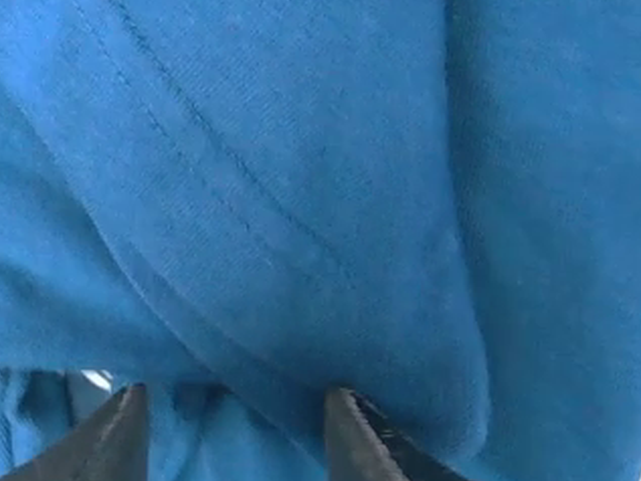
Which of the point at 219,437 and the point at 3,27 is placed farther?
the point at 219,437

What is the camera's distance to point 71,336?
14.4cm

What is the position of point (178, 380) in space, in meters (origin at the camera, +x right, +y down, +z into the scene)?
(-0.027, 0.027, 0.147)

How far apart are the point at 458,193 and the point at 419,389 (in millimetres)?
35

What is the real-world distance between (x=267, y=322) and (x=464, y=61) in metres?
0.052

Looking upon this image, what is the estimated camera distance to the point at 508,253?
13.5 centimetres

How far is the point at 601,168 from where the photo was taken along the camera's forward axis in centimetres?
12.7

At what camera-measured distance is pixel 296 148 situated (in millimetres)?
128

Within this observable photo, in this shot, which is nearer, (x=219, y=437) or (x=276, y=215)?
(x=276, y=215)

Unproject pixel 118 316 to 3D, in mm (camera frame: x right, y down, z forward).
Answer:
(-37, 14, 142)

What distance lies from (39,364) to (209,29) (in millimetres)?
69

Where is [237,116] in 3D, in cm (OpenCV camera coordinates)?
(-1.3, -1.9, 12.6)

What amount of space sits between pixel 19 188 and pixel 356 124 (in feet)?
0.197

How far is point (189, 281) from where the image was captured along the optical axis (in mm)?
134

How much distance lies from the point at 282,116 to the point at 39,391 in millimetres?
76

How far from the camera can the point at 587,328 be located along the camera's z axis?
0.135 metres

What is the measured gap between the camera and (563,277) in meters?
0.134

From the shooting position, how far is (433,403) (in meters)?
0.141

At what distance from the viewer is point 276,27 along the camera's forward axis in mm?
122

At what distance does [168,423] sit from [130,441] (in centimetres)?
3.4
